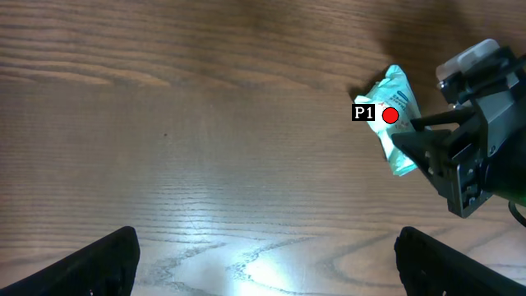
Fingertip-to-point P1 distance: two hundred sixty-nine millimetres.
